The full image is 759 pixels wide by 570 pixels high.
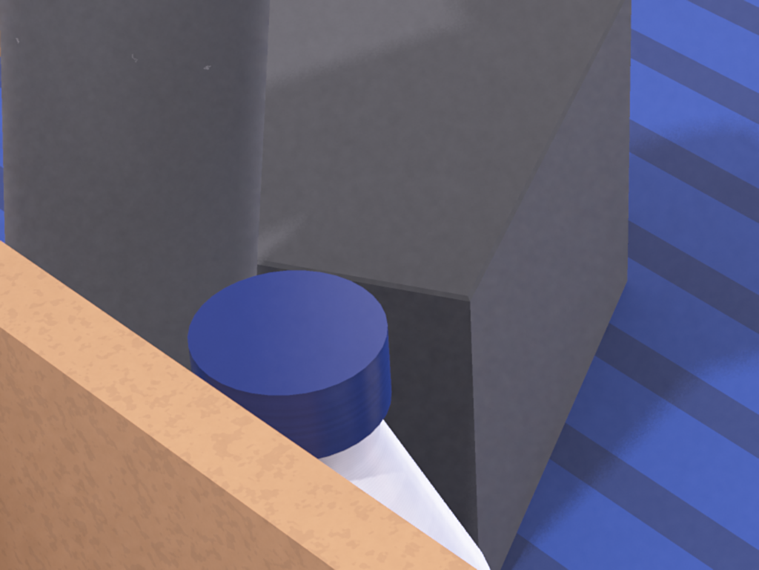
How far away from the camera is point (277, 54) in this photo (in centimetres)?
61.1

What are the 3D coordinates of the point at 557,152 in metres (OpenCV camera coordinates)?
(0.042, -0.031, 0.583)

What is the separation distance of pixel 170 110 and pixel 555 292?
212mm

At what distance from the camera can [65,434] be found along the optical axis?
1.069 feet

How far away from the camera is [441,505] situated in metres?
0.398

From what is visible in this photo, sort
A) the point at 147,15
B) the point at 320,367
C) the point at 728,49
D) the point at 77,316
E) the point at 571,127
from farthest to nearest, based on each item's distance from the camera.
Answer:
the point at 728,49 > the point at 571,127 > the point at 147,15 > the point at 320,367 > the point at 77,316

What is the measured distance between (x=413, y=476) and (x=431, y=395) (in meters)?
0.161

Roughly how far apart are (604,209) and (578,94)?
0.057 m

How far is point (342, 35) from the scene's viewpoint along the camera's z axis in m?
0.617

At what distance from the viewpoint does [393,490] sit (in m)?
0.382

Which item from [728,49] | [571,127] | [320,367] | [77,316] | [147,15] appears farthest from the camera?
[728,49]

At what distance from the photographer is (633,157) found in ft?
2.412

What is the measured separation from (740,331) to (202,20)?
0.979 ft

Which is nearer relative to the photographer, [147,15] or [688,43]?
[147,15]

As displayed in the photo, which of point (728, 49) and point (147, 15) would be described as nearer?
point (147, 15)

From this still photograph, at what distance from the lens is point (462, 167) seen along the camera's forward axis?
569 millimetres

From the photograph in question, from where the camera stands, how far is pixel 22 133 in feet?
1.381

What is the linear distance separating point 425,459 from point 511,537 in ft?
0.170

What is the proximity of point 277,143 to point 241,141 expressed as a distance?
15.6 cm

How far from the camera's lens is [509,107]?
58.7cm

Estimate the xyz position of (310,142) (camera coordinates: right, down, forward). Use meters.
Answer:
(-0.016, -0.033, 0.580)

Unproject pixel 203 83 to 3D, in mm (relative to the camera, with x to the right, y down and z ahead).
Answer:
(-29, -33, 410)

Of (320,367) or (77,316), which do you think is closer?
(77,316)
